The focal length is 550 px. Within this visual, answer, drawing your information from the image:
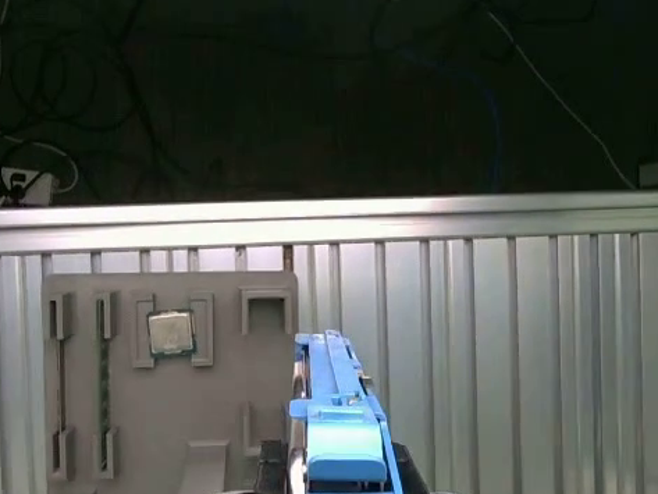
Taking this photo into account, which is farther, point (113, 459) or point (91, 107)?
point (91, 107)

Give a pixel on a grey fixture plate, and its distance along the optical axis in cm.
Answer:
(137, 466), 44.3 cm

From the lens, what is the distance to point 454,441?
0.492m

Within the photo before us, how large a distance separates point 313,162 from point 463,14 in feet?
1.716

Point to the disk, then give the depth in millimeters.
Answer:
(334, 447), 124 millimeters

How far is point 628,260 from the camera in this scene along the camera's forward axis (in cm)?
51.6

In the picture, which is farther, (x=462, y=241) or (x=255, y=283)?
(x=462, y=241)

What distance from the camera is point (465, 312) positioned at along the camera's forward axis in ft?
1.617

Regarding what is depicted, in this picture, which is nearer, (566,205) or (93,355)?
(93,355)

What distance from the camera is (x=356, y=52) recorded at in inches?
52.25

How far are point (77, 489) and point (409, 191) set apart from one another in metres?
1.055

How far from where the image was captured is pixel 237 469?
1.497 ft

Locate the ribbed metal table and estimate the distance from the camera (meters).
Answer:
[525,370], 0.502 meters

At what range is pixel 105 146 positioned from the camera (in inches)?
48.82

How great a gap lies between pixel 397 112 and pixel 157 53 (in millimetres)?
581

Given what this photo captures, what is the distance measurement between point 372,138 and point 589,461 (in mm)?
952

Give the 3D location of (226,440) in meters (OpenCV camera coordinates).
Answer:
(-0.086, 0.161, 0.453)

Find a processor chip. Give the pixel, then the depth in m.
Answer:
[167, 331], 0.434 m

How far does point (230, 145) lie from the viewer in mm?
1282

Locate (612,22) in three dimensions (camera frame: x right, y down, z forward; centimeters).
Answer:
(72.0, -56.9, 142.6)

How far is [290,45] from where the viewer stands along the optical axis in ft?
4.270
